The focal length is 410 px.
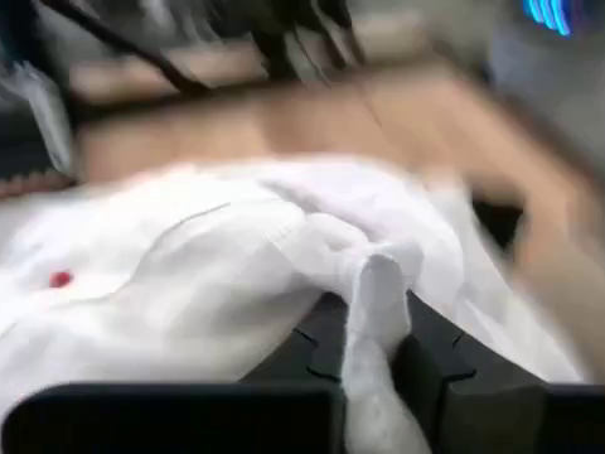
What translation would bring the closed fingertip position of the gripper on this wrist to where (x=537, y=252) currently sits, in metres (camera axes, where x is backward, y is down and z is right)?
(-0.443, 0.018, 0.311)

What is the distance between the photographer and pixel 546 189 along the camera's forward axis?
640mm

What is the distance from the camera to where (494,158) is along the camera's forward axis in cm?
69.8

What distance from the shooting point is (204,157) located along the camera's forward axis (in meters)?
0.70

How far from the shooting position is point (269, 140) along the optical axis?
2.419 ft

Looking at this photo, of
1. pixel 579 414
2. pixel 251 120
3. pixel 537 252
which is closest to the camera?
pixel 579 414

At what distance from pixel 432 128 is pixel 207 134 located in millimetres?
419

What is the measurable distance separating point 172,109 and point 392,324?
2.704ft

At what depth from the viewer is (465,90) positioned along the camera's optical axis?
0.87 meters

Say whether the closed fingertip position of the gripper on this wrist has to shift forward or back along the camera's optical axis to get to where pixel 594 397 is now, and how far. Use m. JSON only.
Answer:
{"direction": "back", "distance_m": 0.076}

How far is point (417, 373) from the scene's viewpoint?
6.7 centimetres

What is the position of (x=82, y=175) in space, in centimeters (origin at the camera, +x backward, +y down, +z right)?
(-66.9, -8.0, -34.5)

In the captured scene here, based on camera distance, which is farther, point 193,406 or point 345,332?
point 345,332

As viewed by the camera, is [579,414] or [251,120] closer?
[579,414]

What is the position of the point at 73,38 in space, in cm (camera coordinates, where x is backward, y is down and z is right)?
(-63.1, -28.0, -33.9)

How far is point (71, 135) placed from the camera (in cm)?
70.9

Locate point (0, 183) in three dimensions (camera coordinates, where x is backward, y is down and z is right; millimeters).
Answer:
(-664, -67, -466)

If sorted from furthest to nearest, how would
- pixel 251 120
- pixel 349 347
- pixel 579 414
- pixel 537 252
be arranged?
pixel 251 120
pixel 537 252
pixel 349 347
pixel 579 414

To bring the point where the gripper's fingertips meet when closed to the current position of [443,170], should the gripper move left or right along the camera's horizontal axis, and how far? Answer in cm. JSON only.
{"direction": "right", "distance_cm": 21.9}

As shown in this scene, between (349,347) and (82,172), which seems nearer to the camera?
(349,347)

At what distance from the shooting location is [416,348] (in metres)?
0.07

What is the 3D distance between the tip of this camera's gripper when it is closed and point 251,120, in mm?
719

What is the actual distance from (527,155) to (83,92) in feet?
2.50

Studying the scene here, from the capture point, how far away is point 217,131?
757mm

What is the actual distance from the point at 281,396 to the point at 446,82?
3.198 feet

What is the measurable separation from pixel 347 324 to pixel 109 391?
0.04m
